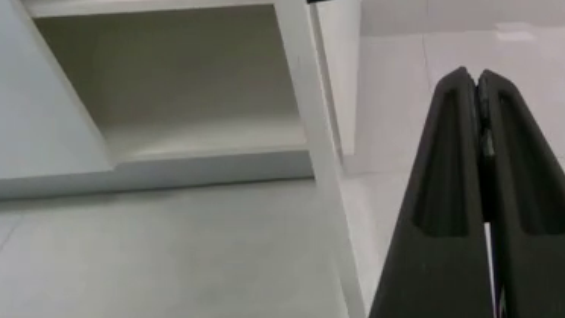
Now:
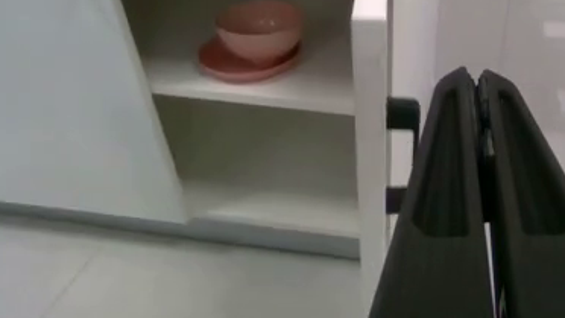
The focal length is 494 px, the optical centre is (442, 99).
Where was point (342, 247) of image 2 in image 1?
[292, 164]
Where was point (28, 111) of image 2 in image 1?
out of view
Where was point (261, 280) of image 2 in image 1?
[211, 215]
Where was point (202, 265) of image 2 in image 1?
[142, 213]
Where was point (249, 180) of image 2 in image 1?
[177, 114]
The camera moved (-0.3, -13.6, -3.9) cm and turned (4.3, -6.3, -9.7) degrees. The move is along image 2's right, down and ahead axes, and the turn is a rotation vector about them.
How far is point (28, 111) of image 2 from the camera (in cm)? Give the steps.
Same point in image 1: out of view, so can't triangulate
Depth ≈ 79.4 cm
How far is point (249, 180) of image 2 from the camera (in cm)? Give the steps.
Same point in image 1: (177, 114)
Lens distortion: small
Corrected for the turn = (177, 114) rotated by (-4.3, 6.3, 9.7) degrees = (241, 111)
Disparity in y = 111 - 180 = -69 px
Pixels from centre = 111 - 99 = 12 px
Depth = (focal length × move down - pixels from centre × move ahead) / disparity = (494 × (-13.6) - 12 × (-3.9)) / (-69) = (-6718.4 - (-46.8)) / (-69) = -6671.6 / (-69) = 96.7 cm
